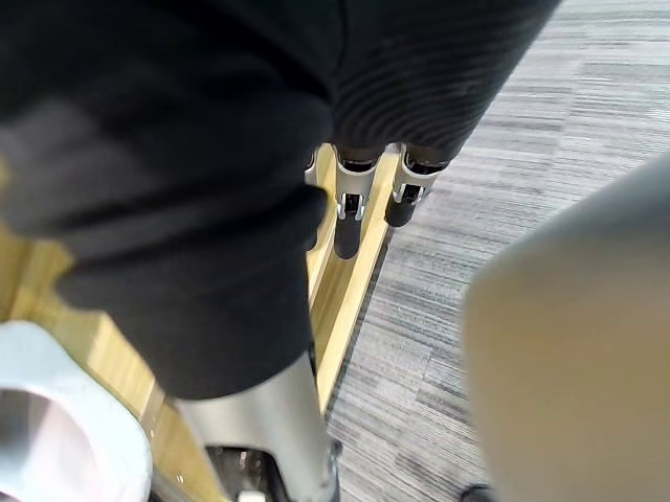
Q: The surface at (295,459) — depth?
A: 7.0cm.
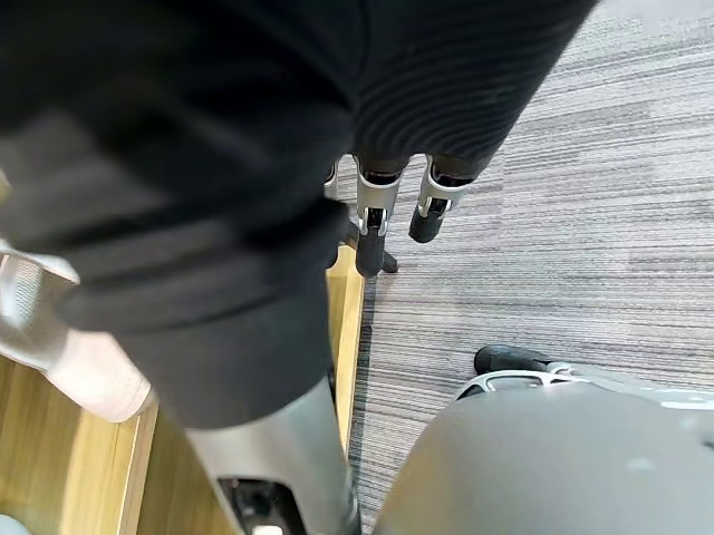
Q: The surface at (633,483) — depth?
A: 6.7cm.
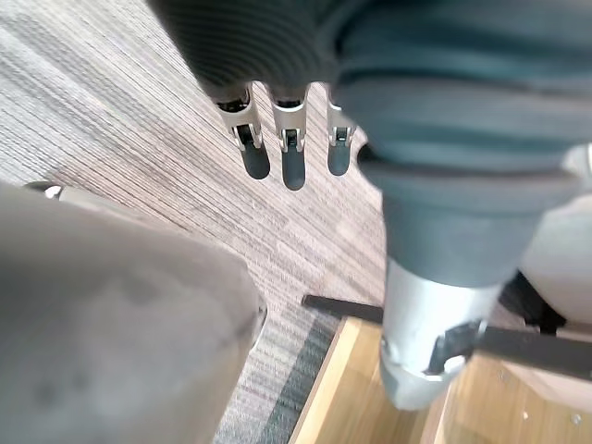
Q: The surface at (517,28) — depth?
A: 3.1cm.
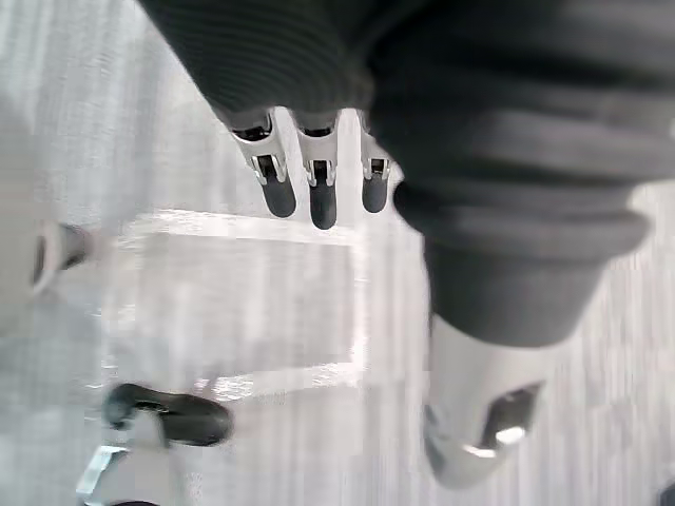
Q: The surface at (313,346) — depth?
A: 57.5cm.
